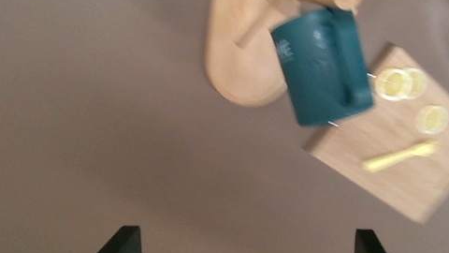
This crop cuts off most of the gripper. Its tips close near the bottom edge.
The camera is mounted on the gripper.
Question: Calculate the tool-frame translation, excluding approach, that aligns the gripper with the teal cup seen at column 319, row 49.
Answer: Right by 0.051 meters / up by 0.102 meters

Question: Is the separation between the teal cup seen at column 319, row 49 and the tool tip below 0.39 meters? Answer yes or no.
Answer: Yes

